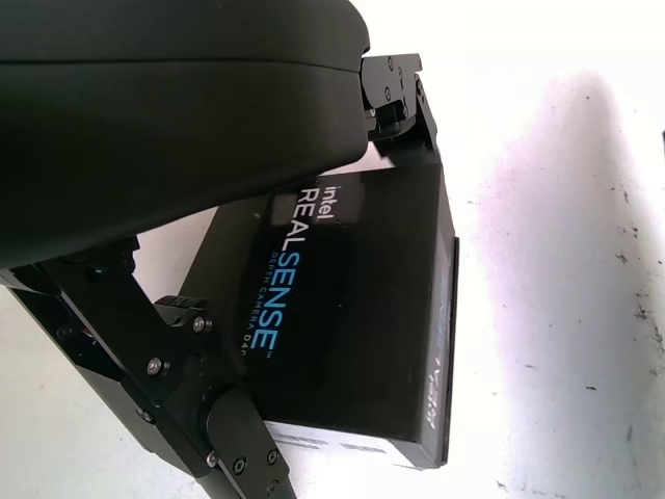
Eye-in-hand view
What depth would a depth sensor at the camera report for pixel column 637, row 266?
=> 21.3 cm
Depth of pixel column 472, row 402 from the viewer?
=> 18.1 cm
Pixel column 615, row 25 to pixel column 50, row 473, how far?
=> 43.8 cm
